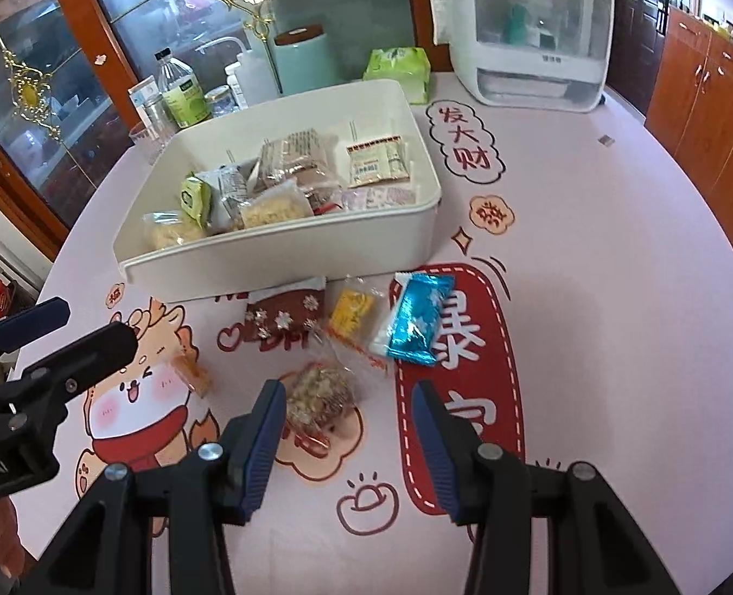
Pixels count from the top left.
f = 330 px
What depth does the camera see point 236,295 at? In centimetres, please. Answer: 31.5 centimeters
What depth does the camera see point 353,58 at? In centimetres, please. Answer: 54.7 centimeters
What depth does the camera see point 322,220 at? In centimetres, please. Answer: 22.9 centimeters
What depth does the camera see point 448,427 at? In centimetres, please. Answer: 9.1 centimeters
